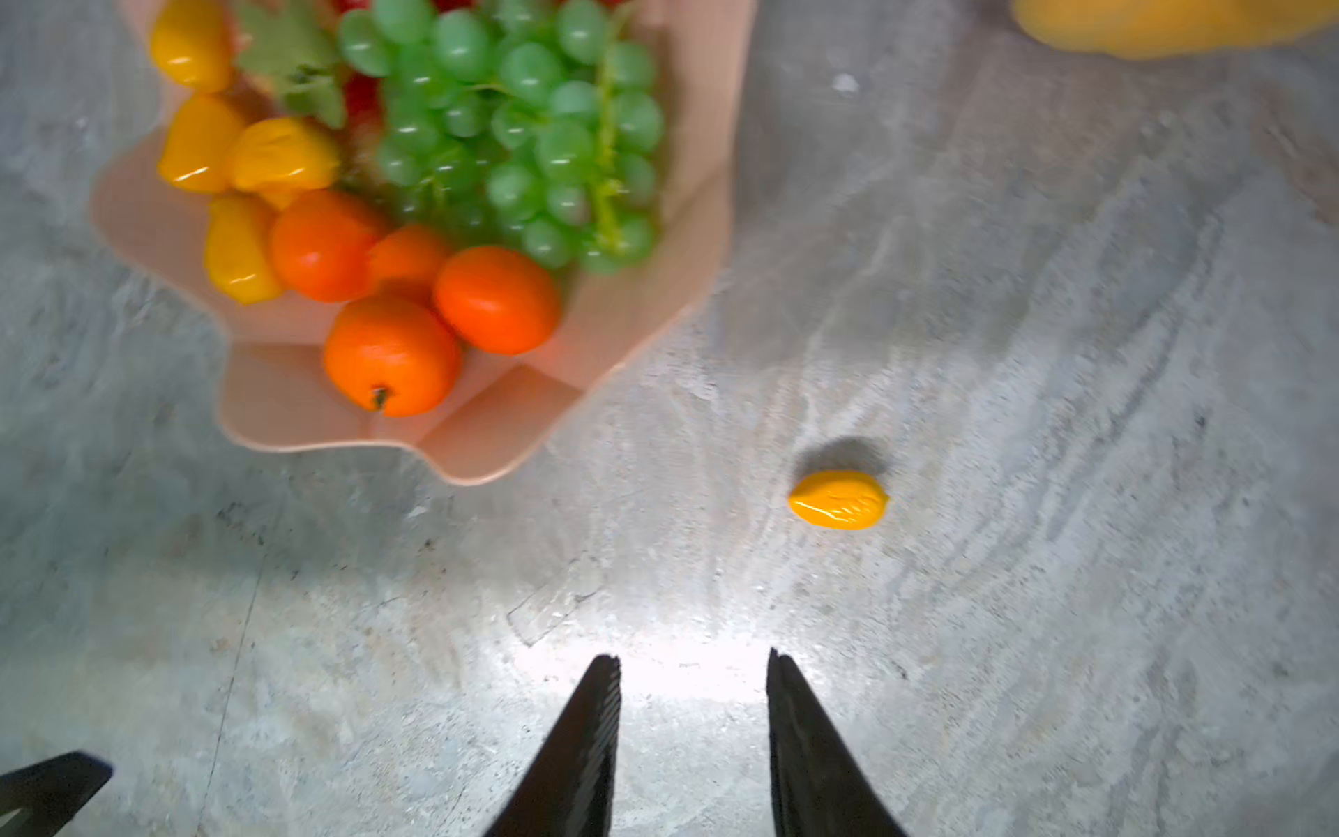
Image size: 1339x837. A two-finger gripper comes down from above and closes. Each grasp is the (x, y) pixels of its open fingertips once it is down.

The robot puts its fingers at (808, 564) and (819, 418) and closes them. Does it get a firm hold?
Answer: Yes

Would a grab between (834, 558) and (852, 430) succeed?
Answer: Yes

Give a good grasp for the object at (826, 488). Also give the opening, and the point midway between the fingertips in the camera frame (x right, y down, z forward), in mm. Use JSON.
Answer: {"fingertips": [[829, 441], [838, 548]], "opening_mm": 43, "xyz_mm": [62, 33, 201]}

